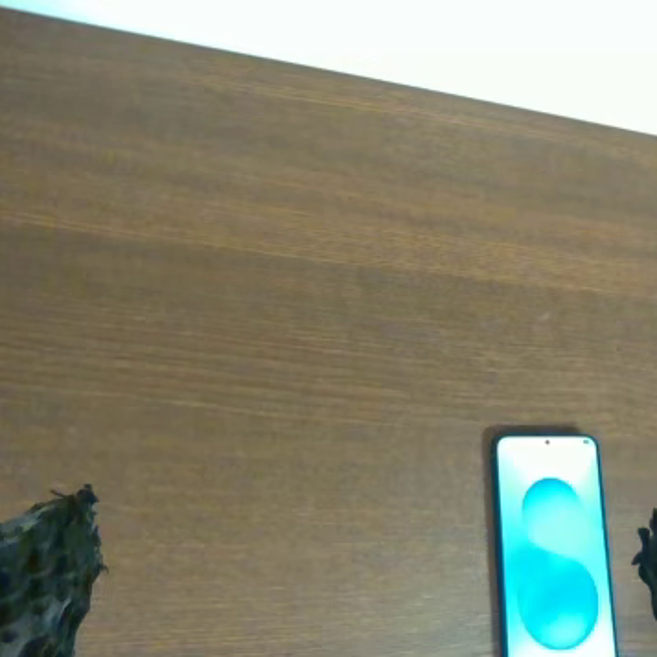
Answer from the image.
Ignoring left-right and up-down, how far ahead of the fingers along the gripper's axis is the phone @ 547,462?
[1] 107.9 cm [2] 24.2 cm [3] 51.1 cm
2
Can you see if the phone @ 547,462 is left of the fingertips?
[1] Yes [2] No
2
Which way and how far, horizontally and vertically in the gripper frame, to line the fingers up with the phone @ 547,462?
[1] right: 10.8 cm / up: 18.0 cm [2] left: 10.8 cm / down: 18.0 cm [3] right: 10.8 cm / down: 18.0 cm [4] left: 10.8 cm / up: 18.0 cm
3
